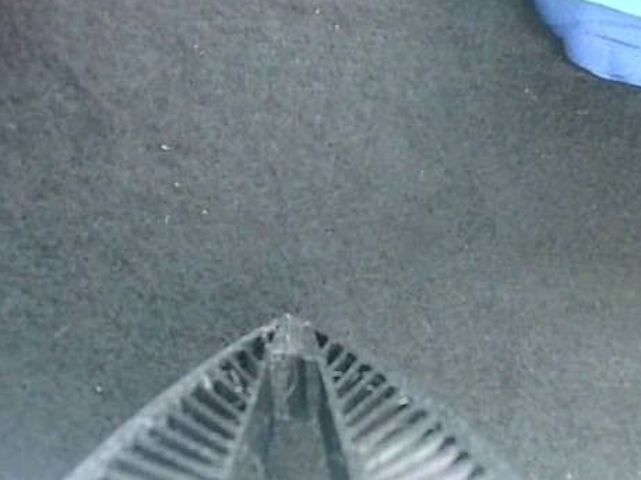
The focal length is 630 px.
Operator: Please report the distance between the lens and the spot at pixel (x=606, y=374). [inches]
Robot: Around 5.8 inches.
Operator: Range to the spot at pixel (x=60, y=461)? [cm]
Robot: 13.7 centimeters or so.
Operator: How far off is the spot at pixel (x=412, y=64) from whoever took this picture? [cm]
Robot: 15.9 centimeters from the camera.
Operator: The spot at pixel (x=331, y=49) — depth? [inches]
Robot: That's 6.3 inches.
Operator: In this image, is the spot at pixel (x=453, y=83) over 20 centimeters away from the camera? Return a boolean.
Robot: False
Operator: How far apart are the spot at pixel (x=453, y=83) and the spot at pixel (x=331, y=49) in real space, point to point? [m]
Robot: Around 0.032 meters.
